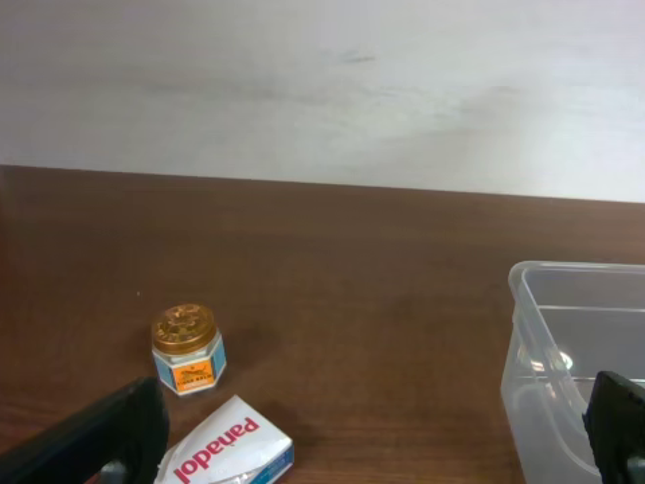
How far left or right should I steer the arm to line up with the small gold-lidded jar?
12.1 cm left.
With 20 cm more along my pointing direction, would I still be short of the small gold-lidded jar? Yes or no?
No.
